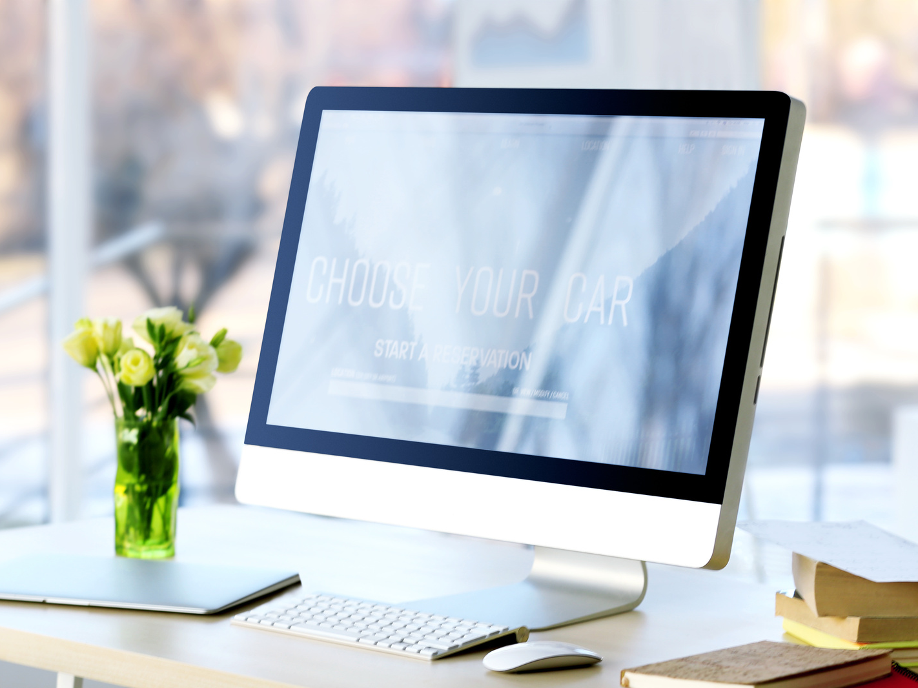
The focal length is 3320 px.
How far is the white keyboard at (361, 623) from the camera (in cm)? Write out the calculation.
Edge pixels: (232, 619), (527, 636)
Real size ≈ 27.3 cm
Size in the image = √((527 − 232)² + (636 − 619)²) = 295 px
Depth = focal length × real size ÷ size in the image = 3320 × 27.3 ÷ 295 = 307.2 cm
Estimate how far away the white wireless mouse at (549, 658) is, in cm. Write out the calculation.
Edge pixels: (482, 663), (595, 652)
Real size ≈ 10.1 cm
Size in the image = √((595 − 482)² + (663 − 652)²) = 114 px
Depth = focal length × real size ÷ size in the image = 3320 × 10.1 ÷ 114 = 294.1 cm
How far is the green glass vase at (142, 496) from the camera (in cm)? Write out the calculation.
Edge pixels: (147, 420), (147, 558)
Real size ≈ 14.5 cm
Size in the image = 558 − 420 = 138 px
Depth = focal length × real size ÷ size in the image = 3320 × 14.5 ÷ 138 = 348.8 cm
